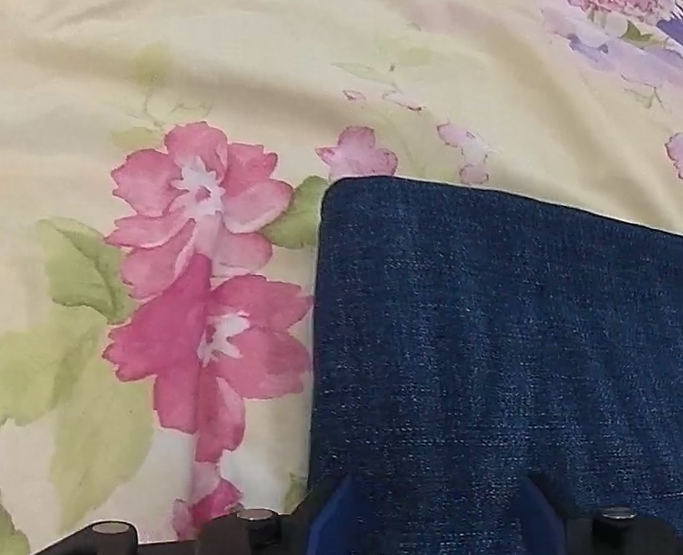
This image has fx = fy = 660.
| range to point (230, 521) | 10.0 centimetres |
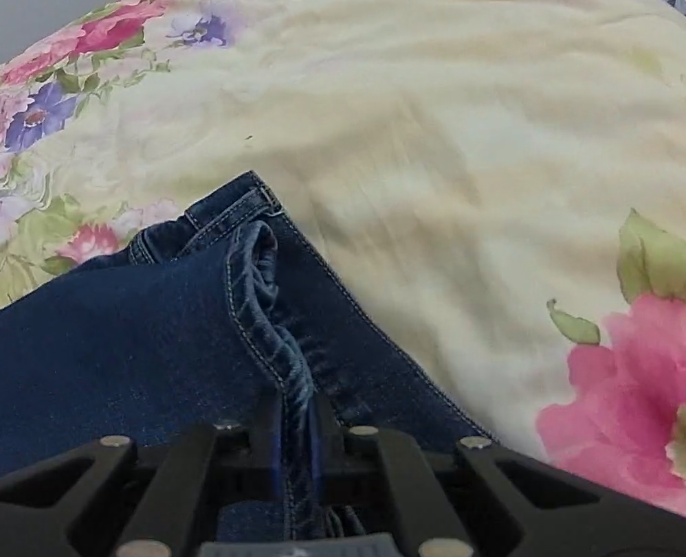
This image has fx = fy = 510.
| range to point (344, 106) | 28.0 centimetres |
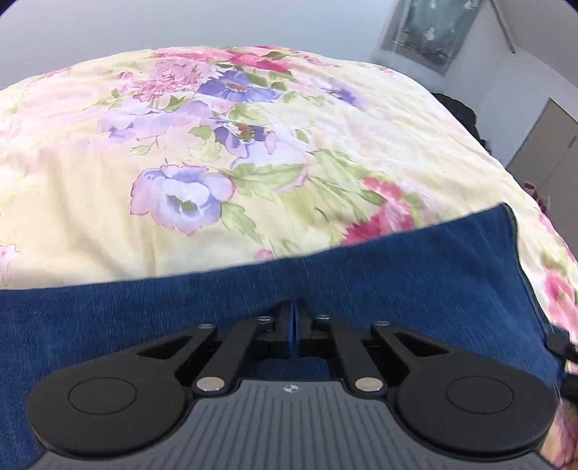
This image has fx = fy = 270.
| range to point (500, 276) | 19.0 centimetres |
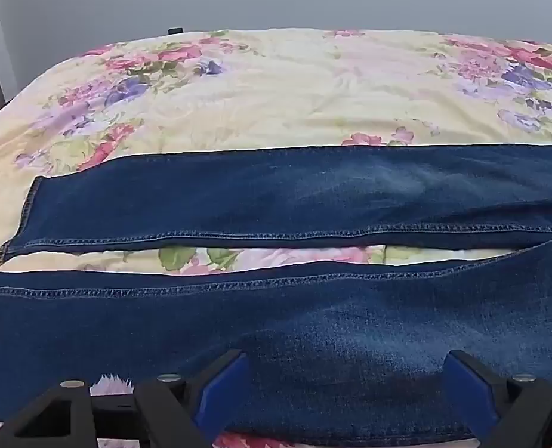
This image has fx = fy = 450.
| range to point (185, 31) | 212.8 centimetres |
